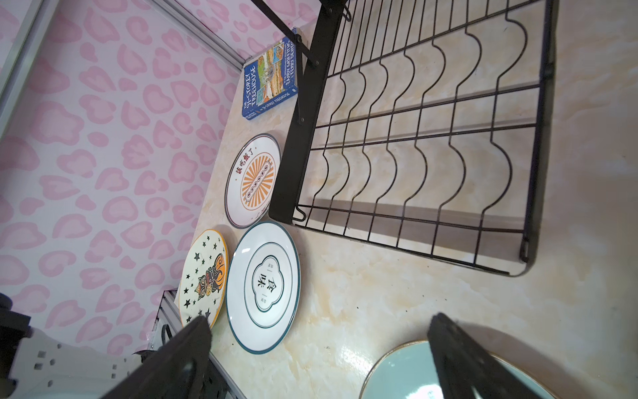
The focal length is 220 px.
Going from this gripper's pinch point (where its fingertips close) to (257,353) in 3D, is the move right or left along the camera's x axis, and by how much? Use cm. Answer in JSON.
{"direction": "left", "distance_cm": 9.2}

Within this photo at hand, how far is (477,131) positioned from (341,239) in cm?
20.2

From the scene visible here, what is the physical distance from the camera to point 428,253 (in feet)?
0.804

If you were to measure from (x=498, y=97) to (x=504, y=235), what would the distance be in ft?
0.445

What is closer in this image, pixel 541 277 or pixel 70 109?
pixel 541 277

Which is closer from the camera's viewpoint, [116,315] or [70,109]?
[70,109]

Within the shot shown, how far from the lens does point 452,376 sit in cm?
7.9

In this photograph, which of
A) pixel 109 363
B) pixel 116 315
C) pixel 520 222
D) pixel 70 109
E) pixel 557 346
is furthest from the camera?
pixel 116 315

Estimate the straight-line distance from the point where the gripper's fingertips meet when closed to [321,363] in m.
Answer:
0.253

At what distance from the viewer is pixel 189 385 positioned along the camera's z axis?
8.2cm

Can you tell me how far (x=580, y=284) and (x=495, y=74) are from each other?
7.86 inches

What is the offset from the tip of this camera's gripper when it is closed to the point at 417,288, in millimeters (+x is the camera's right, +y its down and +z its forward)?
(111, 40, 150)

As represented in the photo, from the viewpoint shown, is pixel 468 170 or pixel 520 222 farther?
pixel 468 170

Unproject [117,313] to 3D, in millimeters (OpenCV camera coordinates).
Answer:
(-548, 290, 613)

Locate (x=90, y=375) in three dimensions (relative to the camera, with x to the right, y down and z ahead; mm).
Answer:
(-271, 196, 267)

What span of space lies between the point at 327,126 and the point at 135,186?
0.572m

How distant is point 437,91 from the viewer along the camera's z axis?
27.3 cm

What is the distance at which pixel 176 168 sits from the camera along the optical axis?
0.680m

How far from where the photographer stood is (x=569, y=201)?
18.8 centimetres

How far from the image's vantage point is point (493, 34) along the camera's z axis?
0.250m

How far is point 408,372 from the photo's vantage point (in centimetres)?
21.9

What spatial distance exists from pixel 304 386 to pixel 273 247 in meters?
0.199

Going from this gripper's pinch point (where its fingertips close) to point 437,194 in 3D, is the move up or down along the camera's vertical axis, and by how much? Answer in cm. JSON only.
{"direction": "up", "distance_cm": 5.7}

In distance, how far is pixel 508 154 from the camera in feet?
0.719

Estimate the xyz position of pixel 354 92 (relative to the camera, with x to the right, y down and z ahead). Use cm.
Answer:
(6.1, -16.5, 36.4)

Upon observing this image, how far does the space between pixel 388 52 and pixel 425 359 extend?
0.370 metres

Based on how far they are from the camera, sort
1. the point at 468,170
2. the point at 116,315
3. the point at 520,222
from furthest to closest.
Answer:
the point at 116,315, the point at 468,170, the point at 520,222
